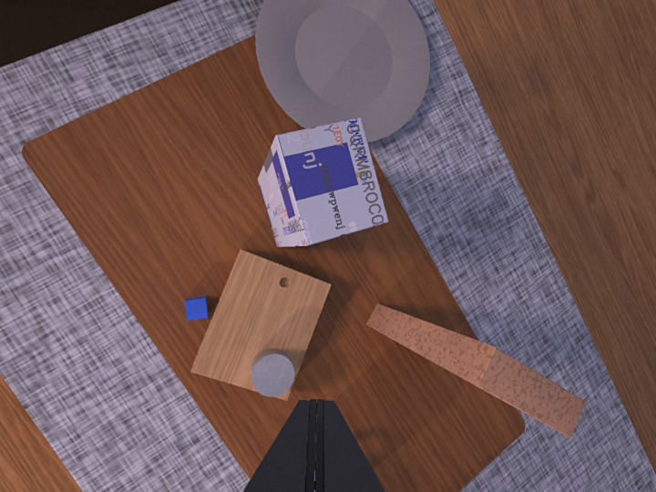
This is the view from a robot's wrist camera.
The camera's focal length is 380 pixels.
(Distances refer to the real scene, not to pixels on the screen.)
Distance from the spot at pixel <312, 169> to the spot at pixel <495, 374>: 19.1 cm
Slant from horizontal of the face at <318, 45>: 0 degrees
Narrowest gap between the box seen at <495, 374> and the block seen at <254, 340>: 6.8 cm
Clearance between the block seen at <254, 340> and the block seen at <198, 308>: 0.5 cm
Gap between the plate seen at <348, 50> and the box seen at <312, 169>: 3.3 cm
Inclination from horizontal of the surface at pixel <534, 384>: 0 degrees
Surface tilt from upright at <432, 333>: 0 degrees
